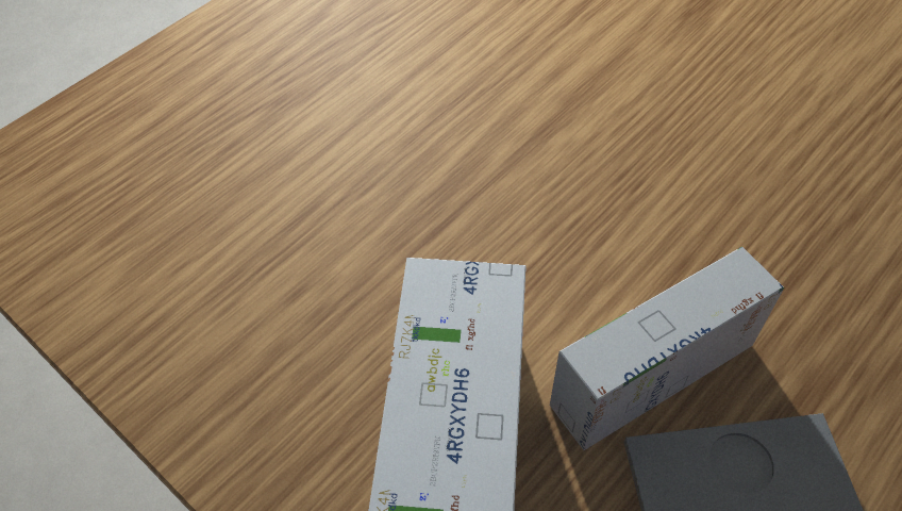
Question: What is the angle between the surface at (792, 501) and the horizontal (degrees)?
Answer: approx. 0°

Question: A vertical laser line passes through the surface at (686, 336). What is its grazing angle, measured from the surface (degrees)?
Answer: approx. 89°

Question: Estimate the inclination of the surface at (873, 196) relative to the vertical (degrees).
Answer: approx. 90°

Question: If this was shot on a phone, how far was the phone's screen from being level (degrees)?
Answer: approx. 36°

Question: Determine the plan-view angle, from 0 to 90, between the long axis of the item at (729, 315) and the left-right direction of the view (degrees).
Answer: approx. 32°

